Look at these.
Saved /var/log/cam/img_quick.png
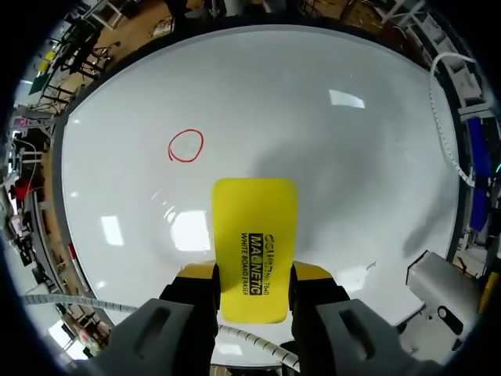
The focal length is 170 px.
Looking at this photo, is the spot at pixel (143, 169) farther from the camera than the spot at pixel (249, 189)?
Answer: yes
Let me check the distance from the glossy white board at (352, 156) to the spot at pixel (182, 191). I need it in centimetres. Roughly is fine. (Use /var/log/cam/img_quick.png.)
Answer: approximately 18 cm
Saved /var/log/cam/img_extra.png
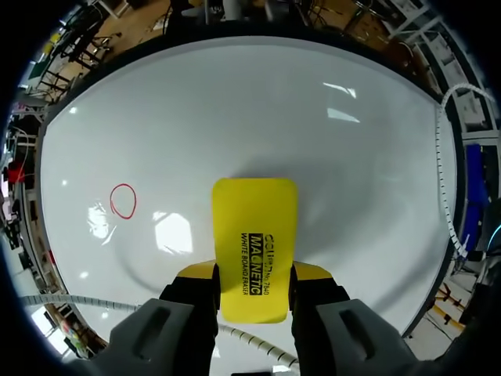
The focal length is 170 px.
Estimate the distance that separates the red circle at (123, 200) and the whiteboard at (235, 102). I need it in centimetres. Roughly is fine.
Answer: approximately 14 cm
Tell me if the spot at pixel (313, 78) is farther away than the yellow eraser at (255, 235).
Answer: yes
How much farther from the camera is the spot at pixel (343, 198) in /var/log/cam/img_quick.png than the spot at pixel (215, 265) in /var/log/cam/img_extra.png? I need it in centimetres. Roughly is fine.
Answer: 6 cm
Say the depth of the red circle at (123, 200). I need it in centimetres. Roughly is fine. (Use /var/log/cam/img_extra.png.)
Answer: approximately 12 cm
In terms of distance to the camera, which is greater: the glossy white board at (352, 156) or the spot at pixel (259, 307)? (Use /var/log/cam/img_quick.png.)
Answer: the glossy white board at (352, 156)
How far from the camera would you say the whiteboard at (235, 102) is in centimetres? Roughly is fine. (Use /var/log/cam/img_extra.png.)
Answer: approximately 12 cm
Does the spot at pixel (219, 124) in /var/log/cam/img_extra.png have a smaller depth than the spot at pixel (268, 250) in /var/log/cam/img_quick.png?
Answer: no
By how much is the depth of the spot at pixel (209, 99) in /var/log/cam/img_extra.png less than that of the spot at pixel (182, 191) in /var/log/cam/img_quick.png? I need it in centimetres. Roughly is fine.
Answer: 5 cm
